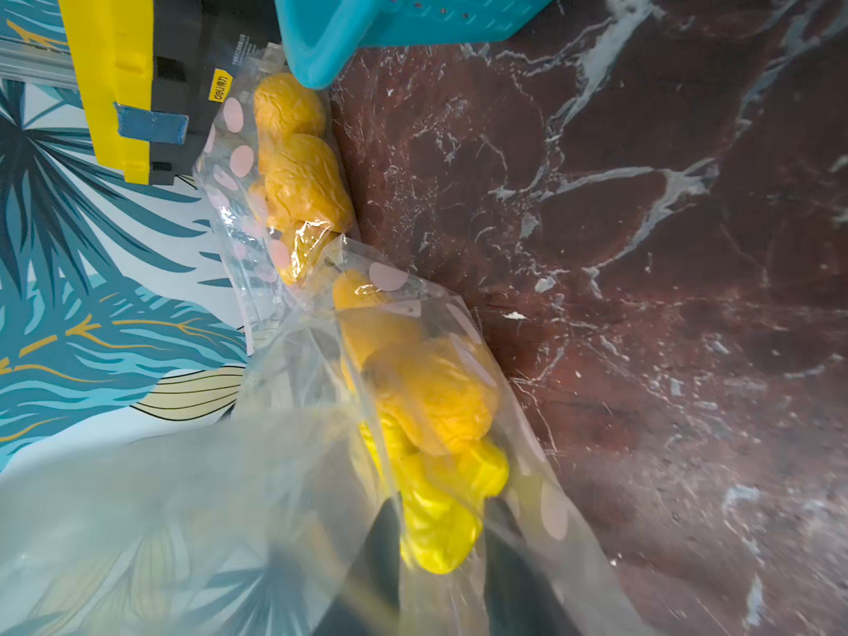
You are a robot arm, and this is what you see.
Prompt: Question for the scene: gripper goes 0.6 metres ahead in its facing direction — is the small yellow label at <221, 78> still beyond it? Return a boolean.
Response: False

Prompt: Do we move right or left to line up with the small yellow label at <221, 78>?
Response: left

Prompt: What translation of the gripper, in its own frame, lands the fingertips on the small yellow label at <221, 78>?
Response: Left 0.209 metres, up 0.122 metres and forward 0.327 metres

